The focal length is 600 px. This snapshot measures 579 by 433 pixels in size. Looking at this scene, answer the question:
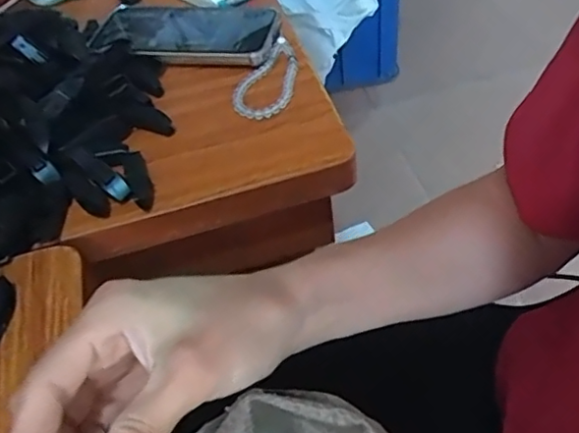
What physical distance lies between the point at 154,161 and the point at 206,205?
0.196 feet

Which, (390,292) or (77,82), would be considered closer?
(390,292)

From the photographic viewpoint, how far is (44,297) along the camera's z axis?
381mm

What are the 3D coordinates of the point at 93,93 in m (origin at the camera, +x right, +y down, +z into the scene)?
(-0.152, -0.096, 0.472)

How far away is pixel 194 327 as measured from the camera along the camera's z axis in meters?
0.243

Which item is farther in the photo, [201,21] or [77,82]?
[201,21]

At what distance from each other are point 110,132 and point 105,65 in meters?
0.073

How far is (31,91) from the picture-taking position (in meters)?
0.469

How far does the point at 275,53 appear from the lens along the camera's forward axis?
52.2cm

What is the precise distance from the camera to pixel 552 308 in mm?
390

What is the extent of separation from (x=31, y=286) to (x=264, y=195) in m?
0.162

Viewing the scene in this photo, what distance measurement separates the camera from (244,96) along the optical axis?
0.494m

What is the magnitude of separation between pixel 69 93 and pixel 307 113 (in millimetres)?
185

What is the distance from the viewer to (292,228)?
0.507 m

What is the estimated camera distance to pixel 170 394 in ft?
0.760

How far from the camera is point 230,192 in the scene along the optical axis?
42.9cm

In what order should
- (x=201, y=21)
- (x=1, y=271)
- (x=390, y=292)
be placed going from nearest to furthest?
(x=390, y=292) < (x=1, y=271) < (x=201, y=21)

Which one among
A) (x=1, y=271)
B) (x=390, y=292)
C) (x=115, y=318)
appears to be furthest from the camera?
(x=1, y=271)

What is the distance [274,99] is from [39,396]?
0.317 m

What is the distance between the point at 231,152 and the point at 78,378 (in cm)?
24.4

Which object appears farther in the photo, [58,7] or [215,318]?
[58,7]

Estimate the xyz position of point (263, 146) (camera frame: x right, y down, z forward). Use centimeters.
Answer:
(-1.9, -5.3, 45.4)

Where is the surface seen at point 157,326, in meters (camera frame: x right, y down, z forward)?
(-0.052, 0.043, 0.243)
